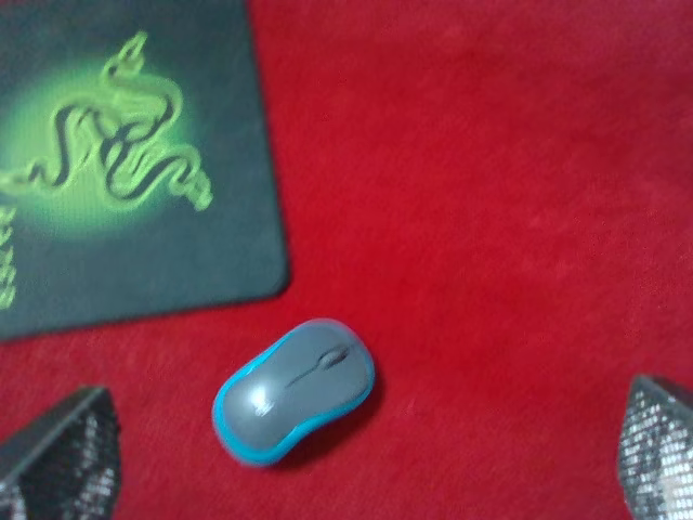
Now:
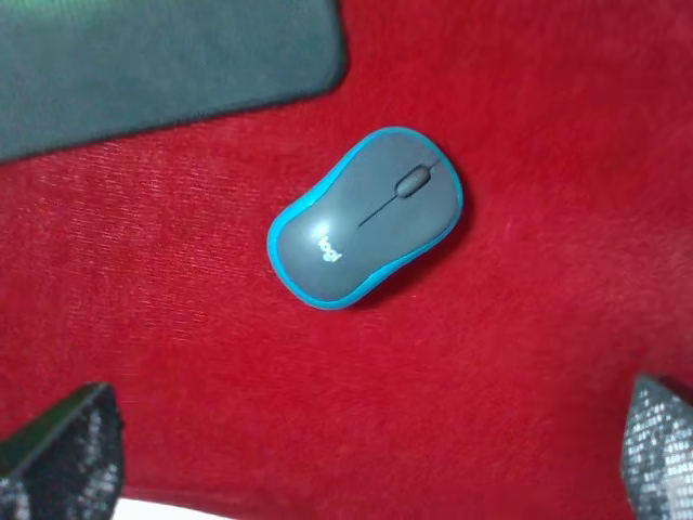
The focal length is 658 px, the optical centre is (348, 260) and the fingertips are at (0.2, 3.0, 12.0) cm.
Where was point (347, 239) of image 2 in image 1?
[276, 396]
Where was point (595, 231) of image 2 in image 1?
[480, 410]
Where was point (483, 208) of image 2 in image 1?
[391, 388]
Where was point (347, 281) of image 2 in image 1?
[275, 434]
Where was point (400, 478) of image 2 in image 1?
out of view
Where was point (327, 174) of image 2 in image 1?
[266, 350]
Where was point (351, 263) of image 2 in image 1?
[279, 417]
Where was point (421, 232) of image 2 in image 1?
[339, 394]
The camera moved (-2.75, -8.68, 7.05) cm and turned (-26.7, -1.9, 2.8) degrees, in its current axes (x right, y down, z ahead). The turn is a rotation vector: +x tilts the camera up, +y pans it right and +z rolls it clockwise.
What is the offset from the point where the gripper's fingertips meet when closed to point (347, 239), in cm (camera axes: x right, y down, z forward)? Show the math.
In image 1: (276, 396)
Lens distortion: small
Without the rotation = (276, 396) rotated by (26.7, 1.9, -2.8) degrees = (297, 86)
Parallax in y = 86 - 239 = -153 px
Pixels from centre = 86 - 260 = -174 px
Depth = (focal length * move down - pixels from centre * move ahead) / parallax = (658 * (-8.68) - (-174) * 7.05) / (-153) = (-5711.44 - (-1226.7)) / (-153) = -4484.74 / (-153) = 29.3 cm
Right of the camera = (x - centre x) * depth / focal length = (347 - 348) * 29.3 / 658 = 0.0 cm
Down from the camera = (y - centre y) * depth / focal length = (239 - 260) * 29.3 / 658 = -0.9 cm
Offset = (right, down, depth) - fingertips = (0.0, -0.9, 29.3) - (0.2, 3.0, 12.0) = (-0.2, -3.9, 17.3) cm
Would the fingertips close on that exact spot? no
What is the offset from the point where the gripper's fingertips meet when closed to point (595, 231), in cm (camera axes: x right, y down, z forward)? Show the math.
In image 1: (480, 410)
Lens distortion: small
Without the rotation = (480, 410) rotated by (26.7, 1.9, -2.8) degrees = (504, 90)
Parallax in y = 90 - 231 = -141 px
Pixels from centre = 90 - 260 = -170 px
Depth = (focal length * move down - pixels from centre * move ahead) / parallax = (658 * (-8.68) - (-170) * 7.05) / (-141) = (-5711.44 - (-1198.5)) / (-141) = -4512.94 / (-141) = 32.0 cm
Right of the camera = (x - centre x) * depth / focal length = (595 - 348) * 32.0 / 658 = 12.0 cm
Down from the camera = (y - centre y) * depth / focal length = (231 - 260) * 32.0 / 658 = -1.4 cm
Offset = (right, down, depth) - fingertips = (12.0, -1.4, 32.0) - (0.2, 3.0, 12.0) = (11.8, -4.4, 20.0) cm
Would the fingertips close on that exact spot? no
